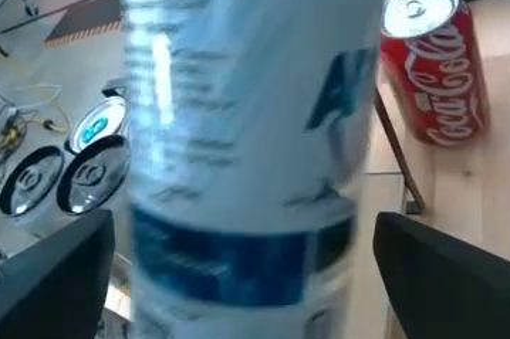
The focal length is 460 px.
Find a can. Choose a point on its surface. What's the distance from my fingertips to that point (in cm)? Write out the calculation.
Where the fingertips would meet: pixel (245, 230), depth ≈ 11.0 cm
Can: pixel (240, 104), depth ≈ 8.7 cm
Ahead = object depth − fingertip depth = 8.7 − 11.0 = -2.3 cm
Right of the fingertips ≈ -0.3 cm
Down from the fingertips ≈ -2.8 cm
Straight-line distance = √(ahead² + right² + down²) = √((-2.3)² + (-0.3)² + (-2.8)²) = 3.6 cm
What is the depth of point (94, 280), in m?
0.092
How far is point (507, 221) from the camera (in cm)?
31.7
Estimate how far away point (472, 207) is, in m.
0.336
